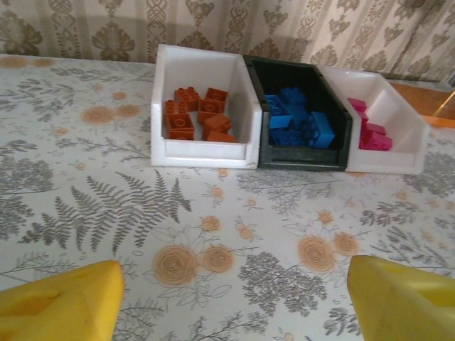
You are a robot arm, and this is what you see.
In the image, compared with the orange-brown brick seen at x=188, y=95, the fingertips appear lower.
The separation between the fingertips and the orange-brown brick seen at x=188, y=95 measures 35.4 cm.
